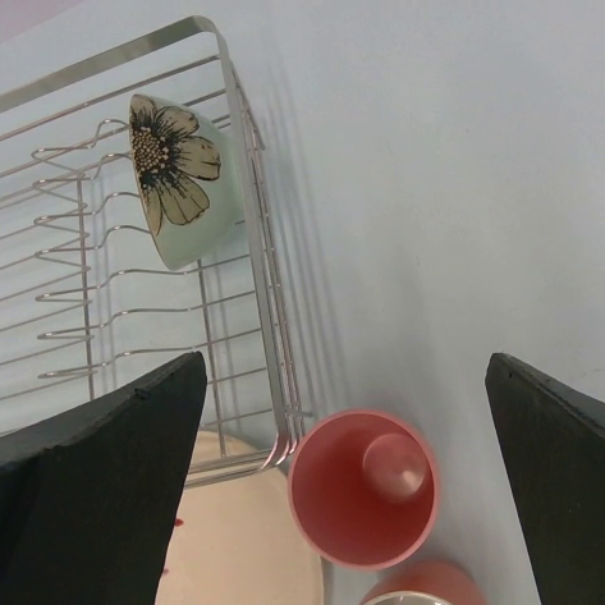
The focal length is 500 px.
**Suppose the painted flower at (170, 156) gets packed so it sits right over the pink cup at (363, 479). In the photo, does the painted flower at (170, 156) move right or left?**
right

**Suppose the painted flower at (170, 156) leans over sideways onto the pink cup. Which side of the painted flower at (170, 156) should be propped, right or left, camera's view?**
right

